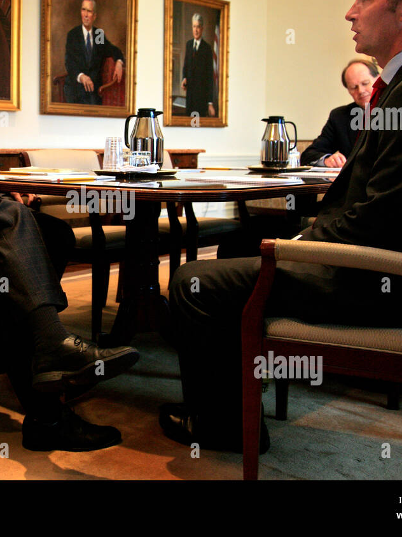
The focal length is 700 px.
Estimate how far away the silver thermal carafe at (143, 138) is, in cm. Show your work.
Edges: (151, 108), (151, 163)
True size: about 22.9 cm
Apparent size = 163 - 108 = 55 px
Distance = focal length * true size / apparent size = 700 * 22.9 / 55 = 291.5 cm
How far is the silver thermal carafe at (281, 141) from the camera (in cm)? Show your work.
Edges: (278, 115), (278, 167)
True size: about 26.0 cm
Apparent size = 167 - 115 = 52 px
Distance = focal length * true size / apparent size = 700 * 26.0 / 52 = 350.0 cm
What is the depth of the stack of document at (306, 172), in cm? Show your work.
Edges: (279, 174), (339, 173)
True size: about 29.9 cm
Apparent size = sqrt((339 - 279)^2 + (174 - 173)^2) = 60 px
Distance = focal length * true size / apparent size = 700 * 29.9 / 60 = 348.8 cm
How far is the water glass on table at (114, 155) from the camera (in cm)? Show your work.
Edges: (112, 136), (112, 170)
True size: about 14.7 cm
Apparent size = 170 - 136 = 34 px
Distance = focal length * true size / apparent size = 700 * 14.7 / 34 = 302.6 cm
